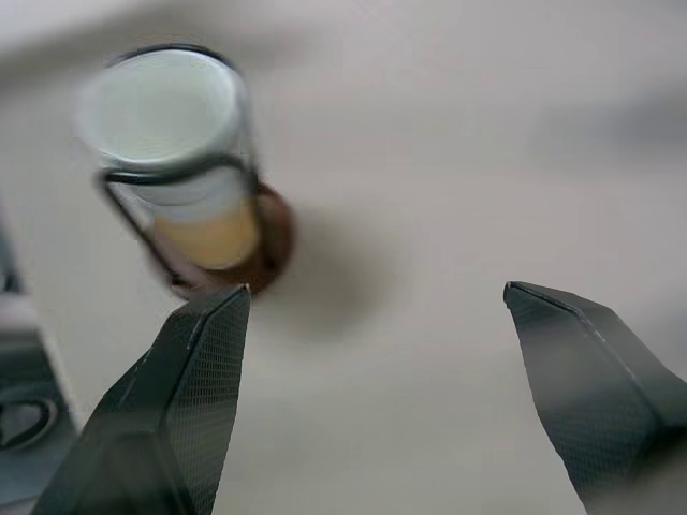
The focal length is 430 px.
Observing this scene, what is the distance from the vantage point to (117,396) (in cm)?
6.0

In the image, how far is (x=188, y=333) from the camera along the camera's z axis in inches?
2.80

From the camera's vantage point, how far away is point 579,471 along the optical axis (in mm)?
72

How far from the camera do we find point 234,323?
90 millimetres

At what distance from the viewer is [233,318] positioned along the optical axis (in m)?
0.089

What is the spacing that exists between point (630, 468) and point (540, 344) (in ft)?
0.089

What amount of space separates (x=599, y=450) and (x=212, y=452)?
0.064 meters

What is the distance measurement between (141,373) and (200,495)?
0.072ft

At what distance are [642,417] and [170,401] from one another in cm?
6.7

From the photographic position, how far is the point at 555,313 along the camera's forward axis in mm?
80

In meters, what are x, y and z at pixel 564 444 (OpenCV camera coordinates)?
(0.041, 0.034, 0.076)

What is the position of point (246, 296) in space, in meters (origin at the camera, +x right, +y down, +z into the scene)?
(-0.021, 0.009, 0.098)

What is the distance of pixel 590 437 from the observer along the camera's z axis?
2.73 inches

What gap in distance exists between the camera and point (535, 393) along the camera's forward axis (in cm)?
8.7

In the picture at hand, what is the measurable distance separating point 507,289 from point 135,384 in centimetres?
8.2

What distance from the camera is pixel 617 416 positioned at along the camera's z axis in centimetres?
6.4

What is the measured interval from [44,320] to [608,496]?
0.315m

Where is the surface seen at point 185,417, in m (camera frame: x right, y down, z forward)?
(-0.023, 0.024, 0.063)
